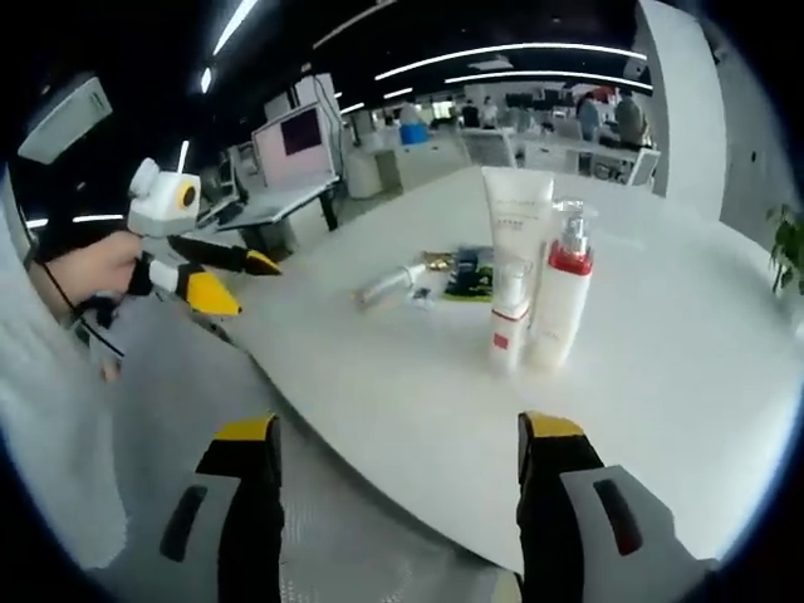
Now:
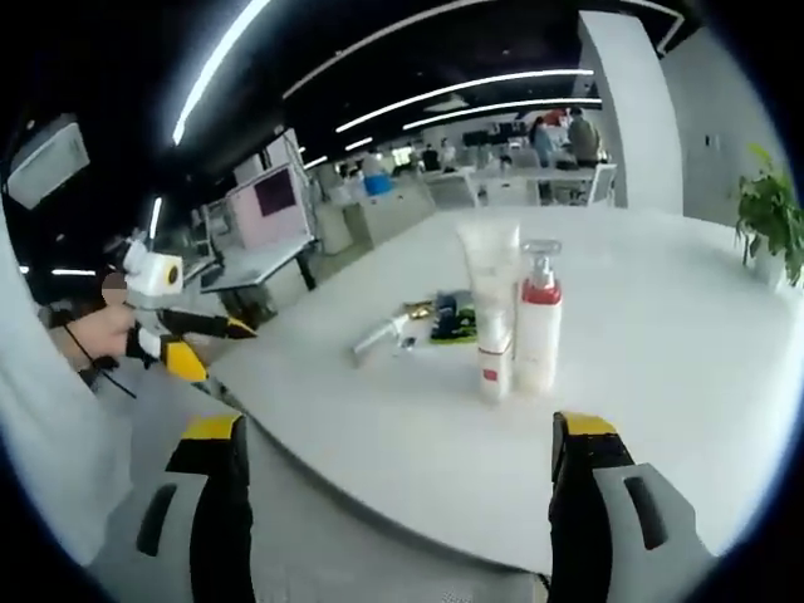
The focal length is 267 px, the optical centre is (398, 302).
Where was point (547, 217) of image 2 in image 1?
[583, 188]
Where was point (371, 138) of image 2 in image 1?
[411, 89]
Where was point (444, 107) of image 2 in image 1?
[488, 66]
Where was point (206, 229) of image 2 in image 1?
[230, 166]
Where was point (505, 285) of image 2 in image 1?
[531, 244]
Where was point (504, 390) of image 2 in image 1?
[514, 361]
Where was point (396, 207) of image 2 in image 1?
[430, 158]
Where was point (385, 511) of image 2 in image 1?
[364, 474]
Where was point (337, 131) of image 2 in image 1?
[376, 78]
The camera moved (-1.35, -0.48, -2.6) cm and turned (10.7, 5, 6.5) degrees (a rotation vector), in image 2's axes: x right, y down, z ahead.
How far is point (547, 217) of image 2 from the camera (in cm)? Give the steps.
Same point in image 1: (583, 188)
Lens distortion: too large to triangulate
Estimated depth ≈ 82.2 cm
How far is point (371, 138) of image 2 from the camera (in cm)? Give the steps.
Same point in image 1: (411, 89)
Lens distortion: too large to triangulate
Estimated depth ≈ 455.3 cm
